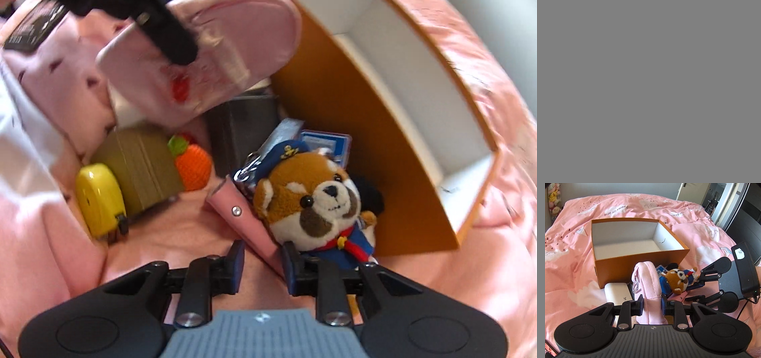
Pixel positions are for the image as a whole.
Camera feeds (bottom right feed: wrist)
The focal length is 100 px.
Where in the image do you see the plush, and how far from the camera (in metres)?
[679, 281], 0.254 metres

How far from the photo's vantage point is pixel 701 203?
1931mm

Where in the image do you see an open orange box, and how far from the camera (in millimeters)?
[620, 267], 228 millimeters

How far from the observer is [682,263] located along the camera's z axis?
1.409 ft

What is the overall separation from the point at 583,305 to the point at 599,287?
0.071 meters

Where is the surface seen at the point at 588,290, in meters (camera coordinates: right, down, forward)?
(-0.199, 0.053, 0.258)

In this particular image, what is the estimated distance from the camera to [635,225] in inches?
15.35

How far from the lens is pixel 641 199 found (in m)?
0.729

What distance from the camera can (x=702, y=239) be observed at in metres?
0.453

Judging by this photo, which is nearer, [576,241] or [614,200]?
[576,241]

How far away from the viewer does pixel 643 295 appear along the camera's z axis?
5.33 inches

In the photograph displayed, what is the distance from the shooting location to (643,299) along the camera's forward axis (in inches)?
5.24

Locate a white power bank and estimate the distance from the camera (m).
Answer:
[617, 292], 0.239 m

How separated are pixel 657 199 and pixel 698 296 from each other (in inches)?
43.48

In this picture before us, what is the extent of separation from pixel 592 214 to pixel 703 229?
0.754 m

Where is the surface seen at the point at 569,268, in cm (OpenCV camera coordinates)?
(-29.1, -1.5, 25.9)

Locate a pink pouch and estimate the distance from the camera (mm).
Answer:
[652, 280], 145 mm

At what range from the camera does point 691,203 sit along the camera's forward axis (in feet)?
3.437

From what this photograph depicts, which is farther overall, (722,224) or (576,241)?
(722,224)

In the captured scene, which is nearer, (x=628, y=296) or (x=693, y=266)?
(x=628, y=296)

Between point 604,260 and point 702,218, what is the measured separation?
1.088 metres
